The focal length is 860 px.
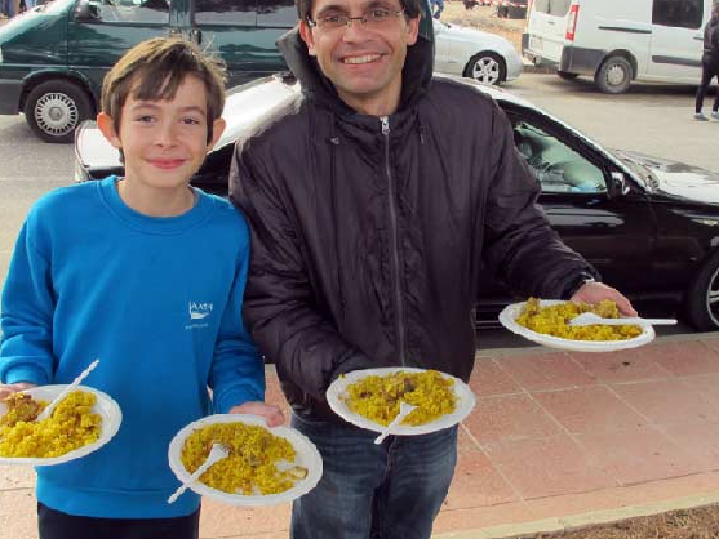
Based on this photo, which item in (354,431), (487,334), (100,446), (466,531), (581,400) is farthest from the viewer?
(487,334)

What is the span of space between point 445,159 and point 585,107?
13.4 metres

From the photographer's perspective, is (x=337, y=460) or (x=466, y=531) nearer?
(x=337, y=460)

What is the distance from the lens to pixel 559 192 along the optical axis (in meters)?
5.44

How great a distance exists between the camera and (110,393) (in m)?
2.17

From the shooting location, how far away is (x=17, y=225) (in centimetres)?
739

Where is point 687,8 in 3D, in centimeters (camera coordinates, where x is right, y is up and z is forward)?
(635, 506, 1627)

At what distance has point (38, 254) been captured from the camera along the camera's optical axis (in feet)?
6.93

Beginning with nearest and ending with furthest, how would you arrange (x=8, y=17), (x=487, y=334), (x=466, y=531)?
(x=466, y=531)
(x=487, y=334)
(x=8, y=17)

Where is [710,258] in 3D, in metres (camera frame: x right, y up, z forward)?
(2.41, 0.08, 5.84)

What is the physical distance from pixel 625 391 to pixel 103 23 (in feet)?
24.6

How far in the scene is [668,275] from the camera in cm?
578

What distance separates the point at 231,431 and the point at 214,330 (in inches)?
10.2

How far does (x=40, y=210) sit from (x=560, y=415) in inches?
127

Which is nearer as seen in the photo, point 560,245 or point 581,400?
point 560,245

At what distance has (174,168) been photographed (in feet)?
6.96

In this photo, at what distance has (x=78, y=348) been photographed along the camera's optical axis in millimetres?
2163

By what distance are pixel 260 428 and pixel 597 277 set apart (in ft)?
3.69

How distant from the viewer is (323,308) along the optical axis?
2.33 meters

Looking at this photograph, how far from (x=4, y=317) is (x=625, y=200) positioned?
4272 mm

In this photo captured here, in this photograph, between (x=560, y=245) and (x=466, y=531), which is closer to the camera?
(x=560, y=245)

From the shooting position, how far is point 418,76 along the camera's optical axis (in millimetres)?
2353

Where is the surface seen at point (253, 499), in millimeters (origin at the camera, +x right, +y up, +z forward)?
(-241, -526, 2004)
